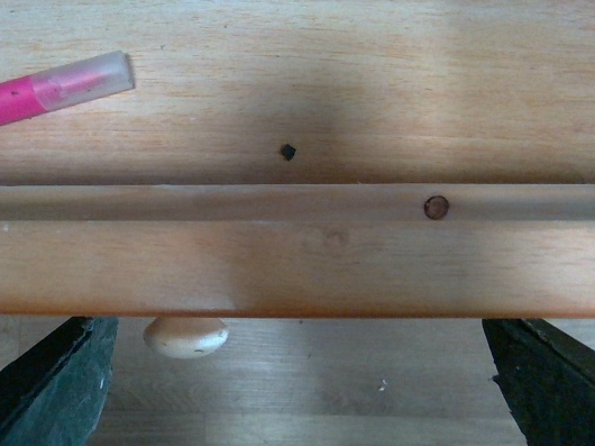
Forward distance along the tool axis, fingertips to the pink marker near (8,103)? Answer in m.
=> 0.080 metres.
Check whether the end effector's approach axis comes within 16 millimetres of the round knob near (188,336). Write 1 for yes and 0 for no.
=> 0
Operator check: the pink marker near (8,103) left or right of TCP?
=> Left.
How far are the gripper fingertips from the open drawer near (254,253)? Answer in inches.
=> 1.5 inches.
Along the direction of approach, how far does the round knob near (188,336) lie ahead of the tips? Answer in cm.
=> 1.2 centimetres.
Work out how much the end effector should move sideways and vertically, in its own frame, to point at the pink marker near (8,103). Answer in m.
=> Left: 0.097 metres; up: 0.020 metres.
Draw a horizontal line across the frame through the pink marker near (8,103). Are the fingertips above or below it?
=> Below.
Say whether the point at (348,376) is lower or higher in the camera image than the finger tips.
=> Lower.
